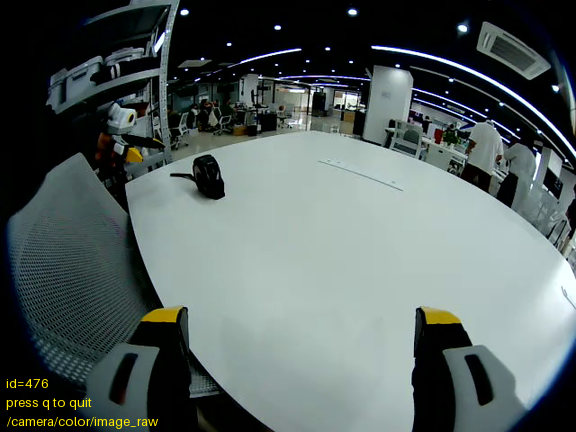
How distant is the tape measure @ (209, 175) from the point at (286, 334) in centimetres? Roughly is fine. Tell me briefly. Roughly 34 cm.
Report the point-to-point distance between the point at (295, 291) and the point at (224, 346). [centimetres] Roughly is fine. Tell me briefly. approx 11 cm
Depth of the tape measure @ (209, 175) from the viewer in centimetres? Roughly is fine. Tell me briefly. Looks like 37 cm.
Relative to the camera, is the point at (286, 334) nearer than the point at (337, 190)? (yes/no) Yes.
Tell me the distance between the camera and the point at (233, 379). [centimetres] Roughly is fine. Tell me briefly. 13 cm or so.
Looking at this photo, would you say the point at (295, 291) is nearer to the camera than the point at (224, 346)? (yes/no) No.
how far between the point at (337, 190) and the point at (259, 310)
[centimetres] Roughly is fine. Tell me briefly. Best guess: 35 cm.
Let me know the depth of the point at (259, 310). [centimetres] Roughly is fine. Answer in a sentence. It's roughly 20 cm from the lens.
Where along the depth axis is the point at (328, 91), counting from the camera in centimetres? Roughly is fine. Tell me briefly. 524 cm from the camera.
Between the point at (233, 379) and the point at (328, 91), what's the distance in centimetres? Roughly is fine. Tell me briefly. Best guess: 691 cm.
